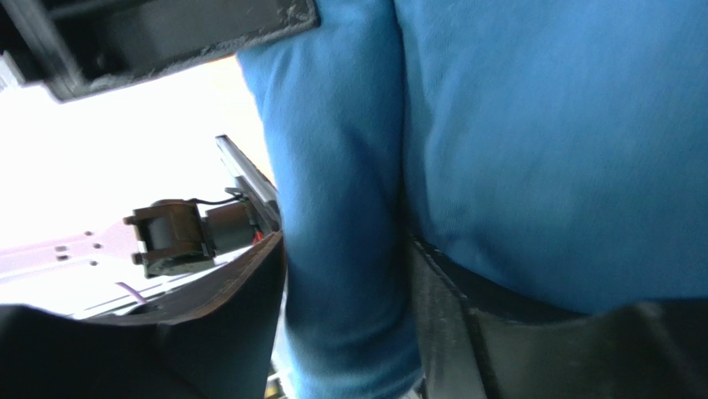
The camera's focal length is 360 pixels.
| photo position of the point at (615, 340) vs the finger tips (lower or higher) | Lower |
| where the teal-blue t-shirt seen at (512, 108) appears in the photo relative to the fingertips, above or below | Above |
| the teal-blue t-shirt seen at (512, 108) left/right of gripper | Right |
